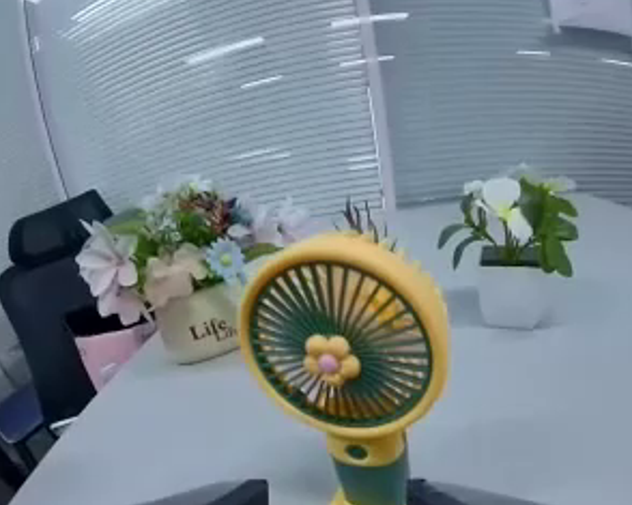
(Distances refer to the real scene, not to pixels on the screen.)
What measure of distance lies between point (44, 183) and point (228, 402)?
1272 millimetres

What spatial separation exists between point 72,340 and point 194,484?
794 millimetres

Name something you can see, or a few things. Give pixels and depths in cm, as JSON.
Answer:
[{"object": "fan", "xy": [345, 347], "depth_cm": 10.0}]

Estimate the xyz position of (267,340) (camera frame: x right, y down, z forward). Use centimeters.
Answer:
(-1.8, 3.1, 11.4)

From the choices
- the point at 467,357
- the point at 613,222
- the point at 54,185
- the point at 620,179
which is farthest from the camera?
the point at 54,185

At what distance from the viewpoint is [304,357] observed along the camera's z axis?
114mm

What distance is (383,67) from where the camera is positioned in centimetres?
84.7

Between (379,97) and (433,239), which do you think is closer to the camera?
(433,239)

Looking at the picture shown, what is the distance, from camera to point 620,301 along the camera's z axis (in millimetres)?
279

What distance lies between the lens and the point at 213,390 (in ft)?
0.938

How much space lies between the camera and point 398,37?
81.8 cm

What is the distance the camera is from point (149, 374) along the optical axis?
33.6 centimetres

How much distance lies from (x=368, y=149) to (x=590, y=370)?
81.1cm

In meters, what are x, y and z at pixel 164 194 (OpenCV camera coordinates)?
(-0.158, -0.065, 0.332)

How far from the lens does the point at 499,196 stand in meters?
0.257

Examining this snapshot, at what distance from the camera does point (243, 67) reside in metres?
0.884

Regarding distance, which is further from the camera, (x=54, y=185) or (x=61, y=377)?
(x=54, y=185)
